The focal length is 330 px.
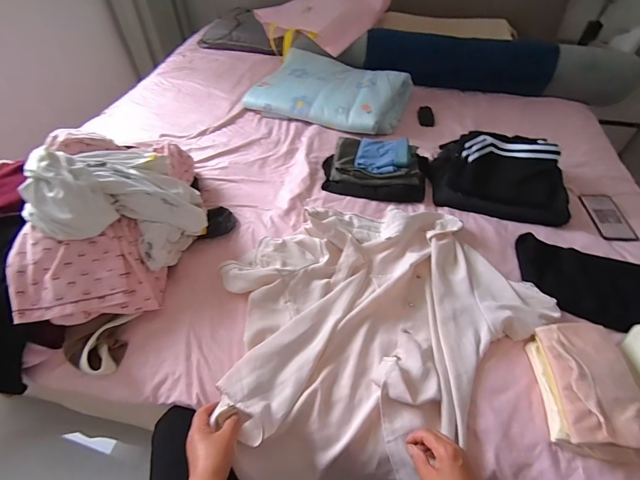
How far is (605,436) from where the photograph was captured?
0.473m

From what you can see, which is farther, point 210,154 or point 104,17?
point 104,17

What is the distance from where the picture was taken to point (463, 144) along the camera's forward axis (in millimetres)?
907

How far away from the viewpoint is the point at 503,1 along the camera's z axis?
1762 mm

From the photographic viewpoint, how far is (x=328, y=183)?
91.3cm

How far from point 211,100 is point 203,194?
0.542m

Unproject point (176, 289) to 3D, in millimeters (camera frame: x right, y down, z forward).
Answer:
(-305, 106, 707)

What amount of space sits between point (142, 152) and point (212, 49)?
1.142 metres

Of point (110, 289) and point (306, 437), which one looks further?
point (110, 289)

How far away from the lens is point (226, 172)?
962 mm

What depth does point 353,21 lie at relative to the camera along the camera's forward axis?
49.79 inches

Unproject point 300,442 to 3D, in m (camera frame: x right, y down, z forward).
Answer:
(-0.032, 0.334, 0.551)

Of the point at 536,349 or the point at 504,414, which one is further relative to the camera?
the point at 536,349

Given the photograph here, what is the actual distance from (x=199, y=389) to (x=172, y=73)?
1328 mm

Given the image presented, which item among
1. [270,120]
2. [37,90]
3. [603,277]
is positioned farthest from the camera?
[37,90]

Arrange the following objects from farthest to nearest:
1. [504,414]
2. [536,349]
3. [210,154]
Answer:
[210,154] > [536,349] > [504,414]

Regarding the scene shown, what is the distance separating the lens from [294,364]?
1.933ft

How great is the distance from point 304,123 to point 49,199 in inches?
30.72

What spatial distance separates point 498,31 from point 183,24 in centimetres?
175.6

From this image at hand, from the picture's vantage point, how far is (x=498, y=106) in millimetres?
1227

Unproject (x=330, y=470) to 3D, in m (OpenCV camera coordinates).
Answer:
(0.017, 0.374, 0.540)

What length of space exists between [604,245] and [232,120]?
3.712 ft

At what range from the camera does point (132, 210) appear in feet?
2.151
